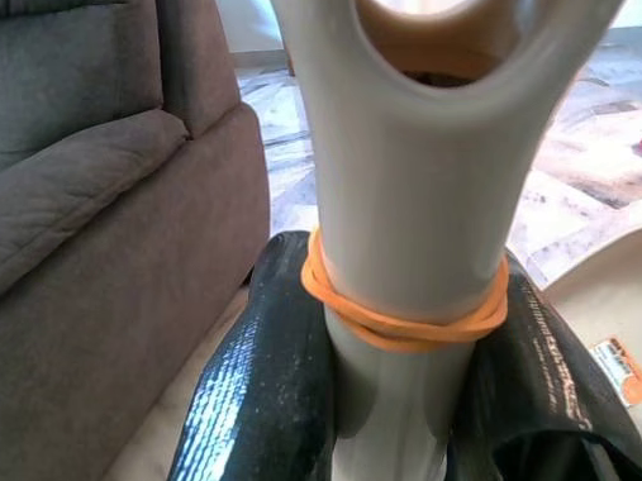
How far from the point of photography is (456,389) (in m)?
0.070

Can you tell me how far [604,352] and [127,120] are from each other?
2.615ft

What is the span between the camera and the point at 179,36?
3.149ft

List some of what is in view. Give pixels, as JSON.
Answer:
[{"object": "orange rubber band", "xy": [412, 329]}, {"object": "grey broom handle", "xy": [403, 236]}]

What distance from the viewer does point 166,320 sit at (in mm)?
972

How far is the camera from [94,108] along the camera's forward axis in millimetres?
897

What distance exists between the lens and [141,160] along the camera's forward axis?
875mm

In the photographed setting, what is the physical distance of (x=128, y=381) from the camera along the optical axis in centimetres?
91.2

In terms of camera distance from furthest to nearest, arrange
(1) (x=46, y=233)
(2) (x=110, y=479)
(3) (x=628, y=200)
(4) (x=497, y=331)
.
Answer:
(3) (x=628, y=200) > (2) (x=110, y=479) > (1) (x=46, y=233) > (4) (x=497, y=331)

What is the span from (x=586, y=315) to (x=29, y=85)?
3.010 ft

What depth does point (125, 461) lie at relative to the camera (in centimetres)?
101.6

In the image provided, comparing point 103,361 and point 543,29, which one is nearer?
point 543,29

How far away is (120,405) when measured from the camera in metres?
0.905

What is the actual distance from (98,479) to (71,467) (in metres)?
0.095

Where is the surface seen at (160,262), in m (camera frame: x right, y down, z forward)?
(-0.282, 0.038, 0.931)

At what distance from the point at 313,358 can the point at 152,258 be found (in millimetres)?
900

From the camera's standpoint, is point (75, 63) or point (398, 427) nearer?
point (398, 427)

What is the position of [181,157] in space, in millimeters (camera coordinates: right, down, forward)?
(-256, -153, 964)
